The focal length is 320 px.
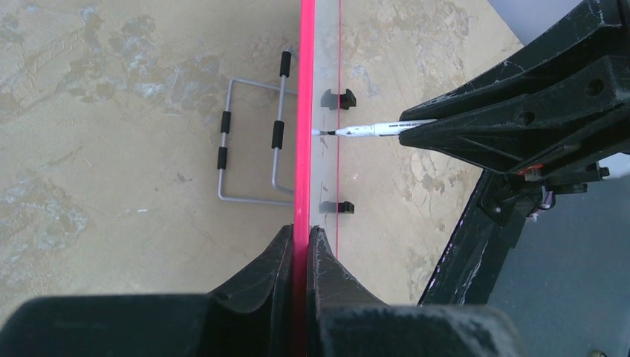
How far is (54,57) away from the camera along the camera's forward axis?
33.0 centimetres

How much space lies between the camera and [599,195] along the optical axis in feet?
2.242

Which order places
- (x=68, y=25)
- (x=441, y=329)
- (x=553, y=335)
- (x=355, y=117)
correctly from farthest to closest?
1. (x=553, y=335)
2. (x=355, y=117)
3. (x=68, y=25)
4. (x=441, y=329)

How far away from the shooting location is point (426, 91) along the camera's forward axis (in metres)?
0.530

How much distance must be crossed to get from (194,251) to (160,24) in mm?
269

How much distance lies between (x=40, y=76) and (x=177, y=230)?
20.8 centimetres

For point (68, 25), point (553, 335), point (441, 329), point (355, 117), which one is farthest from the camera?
point (553, 335)

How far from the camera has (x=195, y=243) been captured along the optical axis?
1.187 feet

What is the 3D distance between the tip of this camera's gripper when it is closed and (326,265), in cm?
5.4

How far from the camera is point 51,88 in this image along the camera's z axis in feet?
1.067

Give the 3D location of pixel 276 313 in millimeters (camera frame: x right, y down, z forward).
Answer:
(-10, 29, 70)

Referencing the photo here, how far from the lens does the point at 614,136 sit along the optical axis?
0.161 meters

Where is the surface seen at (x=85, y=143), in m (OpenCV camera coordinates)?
(-0.246, -0.039, 0.331)

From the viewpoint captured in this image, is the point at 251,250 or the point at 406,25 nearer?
the point at 251,250

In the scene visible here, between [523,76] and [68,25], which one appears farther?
[68,25]

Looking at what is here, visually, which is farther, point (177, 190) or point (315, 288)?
point (177, 190)

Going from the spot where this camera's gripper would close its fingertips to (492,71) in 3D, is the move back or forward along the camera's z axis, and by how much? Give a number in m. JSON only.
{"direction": "forward", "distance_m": 0.044}

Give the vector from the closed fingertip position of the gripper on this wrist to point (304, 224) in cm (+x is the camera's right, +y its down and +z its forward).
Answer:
(0.2, -0.8, -2.8)

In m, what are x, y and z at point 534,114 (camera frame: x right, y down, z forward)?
(0.115, -0.036, 0.170)

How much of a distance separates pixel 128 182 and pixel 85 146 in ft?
0.181

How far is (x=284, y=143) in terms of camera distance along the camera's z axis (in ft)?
1.377

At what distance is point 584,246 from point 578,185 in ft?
0.927

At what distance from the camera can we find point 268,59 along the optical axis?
1.393 ft

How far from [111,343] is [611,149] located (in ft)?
0.735

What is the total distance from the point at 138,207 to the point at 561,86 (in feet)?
1.232

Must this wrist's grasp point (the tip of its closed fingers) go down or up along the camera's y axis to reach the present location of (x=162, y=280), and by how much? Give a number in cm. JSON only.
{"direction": "down", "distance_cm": 8.4}

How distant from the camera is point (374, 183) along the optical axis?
1.534 ft
